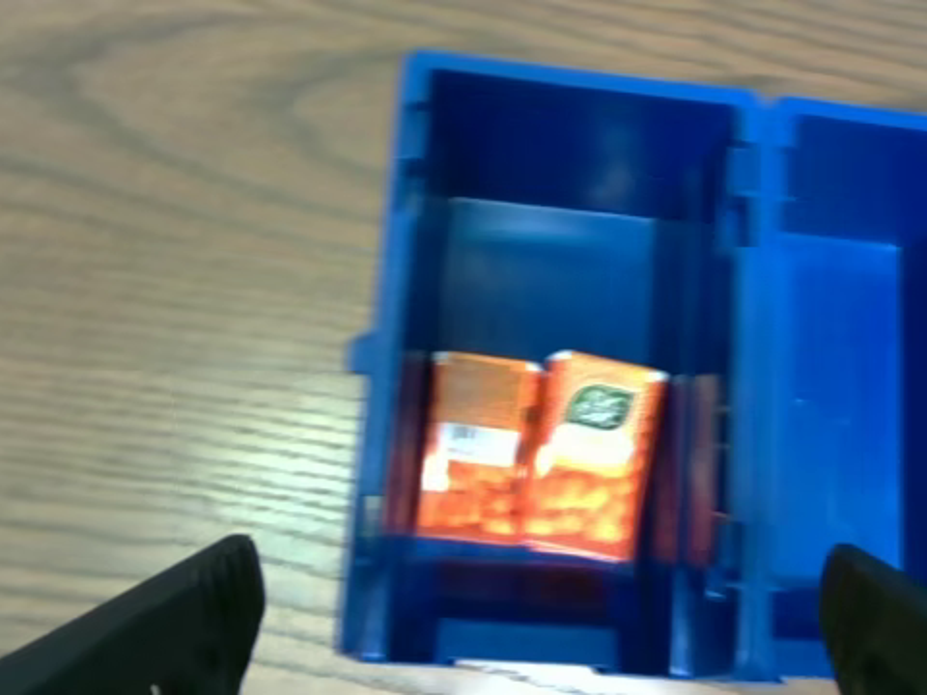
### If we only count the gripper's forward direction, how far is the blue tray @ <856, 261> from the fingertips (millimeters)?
Around 177mm forward.

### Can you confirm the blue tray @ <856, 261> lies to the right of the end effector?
Yes

